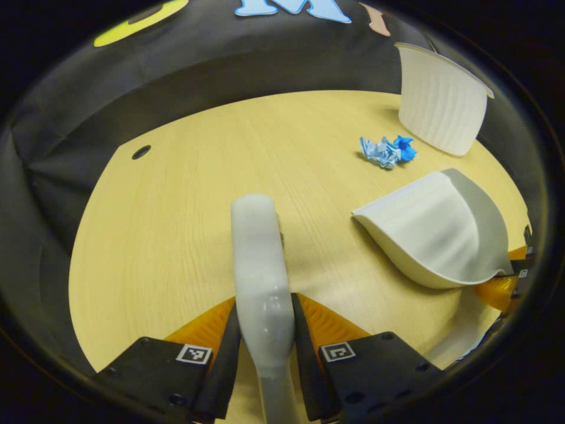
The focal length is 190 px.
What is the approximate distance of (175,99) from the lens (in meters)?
0.35

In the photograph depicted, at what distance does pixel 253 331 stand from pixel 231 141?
1.053ft

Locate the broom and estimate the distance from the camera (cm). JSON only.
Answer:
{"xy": [258, 259], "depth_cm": 11.8}

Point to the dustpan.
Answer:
[435,233]

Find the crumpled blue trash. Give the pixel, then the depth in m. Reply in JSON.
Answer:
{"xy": [387, 151], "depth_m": 0.231}

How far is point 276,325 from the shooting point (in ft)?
0.30

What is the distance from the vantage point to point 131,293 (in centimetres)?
15.1

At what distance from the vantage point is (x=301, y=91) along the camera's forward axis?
45.3 cm

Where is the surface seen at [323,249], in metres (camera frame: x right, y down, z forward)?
(0.042, 0.042, 0.182)

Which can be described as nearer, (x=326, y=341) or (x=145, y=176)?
(x=326, y=341)

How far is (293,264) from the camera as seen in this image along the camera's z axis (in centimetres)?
17.5

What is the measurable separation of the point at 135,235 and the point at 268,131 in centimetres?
29.7

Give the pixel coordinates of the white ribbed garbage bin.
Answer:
(441, 100)

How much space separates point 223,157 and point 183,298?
23.6 cm

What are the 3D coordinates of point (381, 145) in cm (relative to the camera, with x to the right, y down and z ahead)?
(14.6, -10.9, 23.1)

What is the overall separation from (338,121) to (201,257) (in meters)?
0.37

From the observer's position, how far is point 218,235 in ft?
0.65

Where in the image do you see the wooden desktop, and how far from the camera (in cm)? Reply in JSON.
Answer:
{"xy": [164, 235], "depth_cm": 19.9}

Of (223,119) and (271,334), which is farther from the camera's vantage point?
(223,119)

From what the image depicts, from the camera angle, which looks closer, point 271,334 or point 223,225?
point 271,334

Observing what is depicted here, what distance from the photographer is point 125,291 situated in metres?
0.15

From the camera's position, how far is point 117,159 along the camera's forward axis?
1.095 ft
